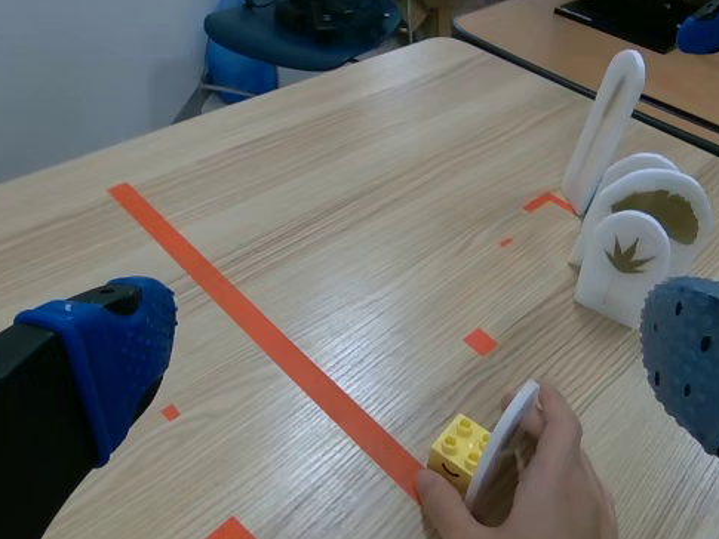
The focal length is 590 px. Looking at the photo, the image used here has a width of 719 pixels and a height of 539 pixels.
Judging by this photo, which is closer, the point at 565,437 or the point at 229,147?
the point at 565,437

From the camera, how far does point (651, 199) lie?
44.0 centimetres

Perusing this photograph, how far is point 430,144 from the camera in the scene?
0.618 metres

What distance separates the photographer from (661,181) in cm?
43.0

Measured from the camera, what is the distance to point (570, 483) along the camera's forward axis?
28.4 centimetres

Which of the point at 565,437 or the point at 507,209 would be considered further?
the point at 507,209

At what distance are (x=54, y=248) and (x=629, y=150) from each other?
1.894 feet

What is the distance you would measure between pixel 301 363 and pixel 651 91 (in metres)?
0.619

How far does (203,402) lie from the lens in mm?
370

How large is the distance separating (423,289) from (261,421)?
16.7 centimetres

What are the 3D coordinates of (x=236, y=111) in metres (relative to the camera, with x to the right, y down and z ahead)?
(-0.133, -0.171, 0.635)

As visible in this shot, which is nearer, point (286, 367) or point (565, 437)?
point (565, 437)

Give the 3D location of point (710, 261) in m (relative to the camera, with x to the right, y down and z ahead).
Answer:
(0.312, -0.007, 0.511)

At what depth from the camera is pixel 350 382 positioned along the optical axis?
389 millimetres

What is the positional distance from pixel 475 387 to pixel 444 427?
0.040 meters

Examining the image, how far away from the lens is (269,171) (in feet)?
1.840

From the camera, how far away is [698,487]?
35.1 cm
